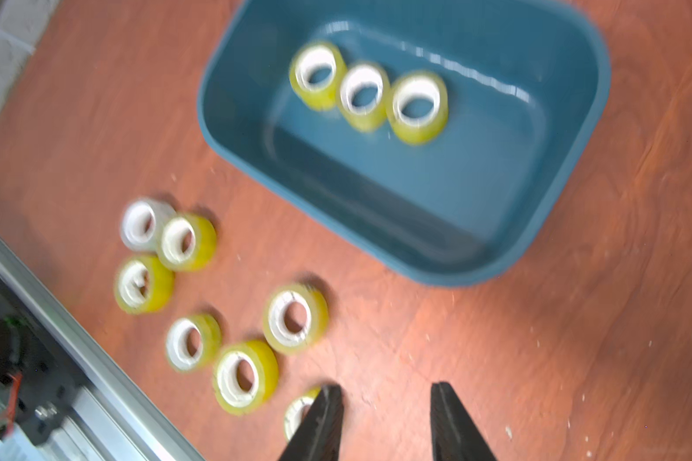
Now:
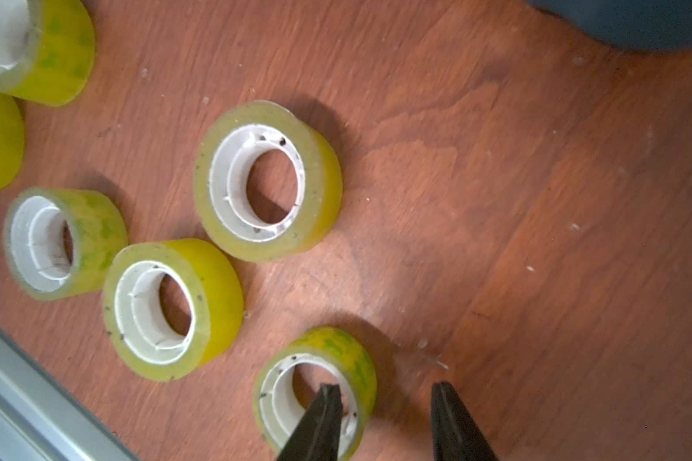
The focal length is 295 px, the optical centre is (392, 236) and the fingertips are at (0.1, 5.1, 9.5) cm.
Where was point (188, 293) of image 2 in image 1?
[255, 369]
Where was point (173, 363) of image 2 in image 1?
[245, 406]
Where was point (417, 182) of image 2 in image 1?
[360, 315]
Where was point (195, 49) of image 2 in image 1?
[264, 249]
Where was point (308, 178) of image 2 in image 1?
[312, 317]
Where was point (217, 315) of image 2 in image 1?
[267, 380]
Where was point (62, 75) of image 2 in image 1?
[201, 259]
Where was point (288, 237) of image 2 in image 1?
[303, 344]
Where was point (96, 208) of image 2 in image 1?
[210, 325]
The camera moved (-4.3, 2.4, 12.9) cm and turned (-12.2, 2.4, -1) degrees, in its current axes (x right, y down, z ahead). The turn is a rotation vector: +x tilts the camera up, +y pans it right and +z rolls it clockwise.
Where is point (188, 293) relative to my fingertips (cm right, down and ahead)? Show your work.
In image 1: (255, 369)
Lens distortion: small
Corrected for the turn = (255, 369) rotated by (12.2, -2.4, 1) degrees = (248, 299)
Disparity in x = 248 - 188 = 60 px
Pixels from centre = 248 - 392 = -144 px
Depth = (focal length × move right - pixels from centre × move ahead) / disparity = (295 × (-4.3) - (-144) × 12.9) / 60 = (-1268.5 - (-1857.6)) / 60 = 589.1 / 60 = 9.8 cm
Right of the camera = (x - centre x) × depth / focal length = (188 - 392) × 9.8 / 295 = -6.8 cm
Down from the camera = (y - centre y) × depth / focal length = (293 - 236) × 9.8 / 295 = 1.9 cm
From the fingertips = (right, down, depth) - fingertips = (-6.8, 1.9, 9.8) - (0.1, 5.1, 9.5) = (-6.9, -3.2, 0.3) cm
Would the fingertips close on that exact spot? no
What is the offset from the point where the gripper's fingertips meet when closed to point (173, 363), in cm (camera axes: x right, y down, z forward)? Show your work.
In image 1: (245, 406)
Lens distortion: small
Corrected for the turn = (245, 406) rotated by (12.2, -2.4, 1) degrees = (241, 331)
Disparity in x = 241 - 173 = 68 px
Pixels from centre = 241 - 392 = -151 px
Depth = (focal length × move right - pixels from centre × move ahead) / disparity = (295 × (-4.3) - (-151) × 12.9) / 68 = (-1268.5 - (-1947.9)) / 68 = 679.4 / 68 = 10.0 cm
Right of the camera ≈ -7.4 cm
Down from the camera ≈ 4.0 cm
From the fingertips = (right, down, depth) - fingertips = (-7.4, 4.0, 10.0) - (0.1, 5.1, 9.5) = (-7.5, -1.1, 0.5) cm
Would the fingertips close on that exact spot? no
